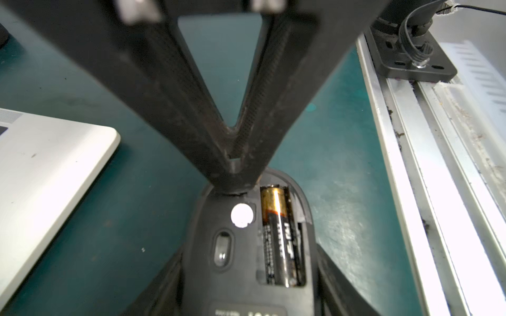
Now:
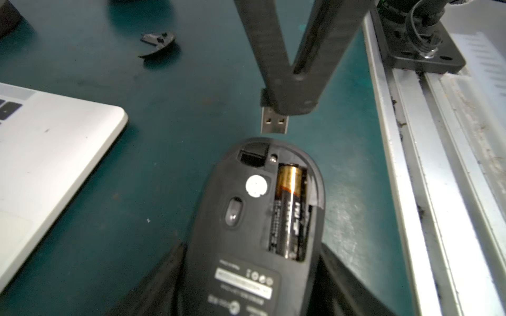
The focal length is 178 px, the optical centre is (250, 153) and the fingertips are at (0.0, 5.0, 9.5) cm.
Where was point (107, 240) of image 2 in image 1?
[98, 274]
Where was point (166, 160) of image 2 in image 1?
[162, 182]
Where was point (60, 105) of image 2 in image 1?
[48, 127]
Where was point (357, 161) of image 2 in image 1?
[358, 175]
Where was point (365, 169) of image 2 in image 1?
[367, 184]
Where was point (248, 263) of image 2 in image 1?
[248, 305]
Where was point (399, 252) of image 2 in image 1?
[408, 272]
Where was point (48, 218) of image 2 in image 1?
[34, 253]
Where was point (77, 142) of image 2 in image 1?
[65, 167]
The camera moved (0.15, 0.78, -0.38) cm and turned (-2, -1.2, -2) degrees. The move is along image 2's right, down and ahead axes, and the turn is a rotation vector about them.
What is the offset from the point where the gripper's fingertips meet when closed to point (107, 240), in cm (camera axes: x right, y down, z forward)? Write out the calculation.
Match in image 1: (98, 274)
Lens distortion: small
Without the rotation = (98, 274) rotated by (2, 1.2, 2) degrees = (104, 258)
Parallax in y = 258 - 240 = 18 px
Pixels from centre = 258 - 153 = 105 px
Depth = (focal length · move down - pixels from centre · move ahead) / parallax = (178 · 0.78 - 105 · (-0.38)) / 18 = (138.84 - (-39.9)) / 18 = 178.74 / 18 = 9.9 cm
Right of the camera ≈ -8.0 cm
Down from the camera ≈ 4.6 cm
From the fingertips = (right, down, depth) - fingertips = (-8.0, 4.6, 9.9) - (0.0, 5.0, 9.5) = (-8.0, -0.4, 0.4) cm
Between the fingers? no
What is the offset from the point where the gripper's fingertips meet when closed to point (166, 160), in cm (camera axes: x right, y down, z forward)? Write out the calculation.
Match in image 1: (162, 182)
Lens distortion: small
Without the rotation = (162, 182) rotated by (2, 1.2, 2) degrees = (166, 172)
Parallax in y = 172 - 160 = 12 px
Pixels from centre = 172 - 153 = 19 px
Depth = (focal length · move down - pixels from centre · move ahead) / parallax = (178 · 0.78 - 19 · (-0.38)) / 12 = (138.84 - (-7.22)) / 12 = 146.06 / 12 = 12.2 cm
Right of the camera = (x - centre x) · depth / focal length = (166 - 250) · 12.2 / 178 = -5.8 cm
Down from the camera = (y - centre y) · depth / focal length = (160 - 153) · 12.2 / 178 = 0.5 cm
From the fingertips = (right, down, depth) - fingertips = (-5.8, 0.5, 12.2) - (0.0, 5.0, 9.5) = (-5.8, -4.5, 2.7) cm
Between the fingers? no
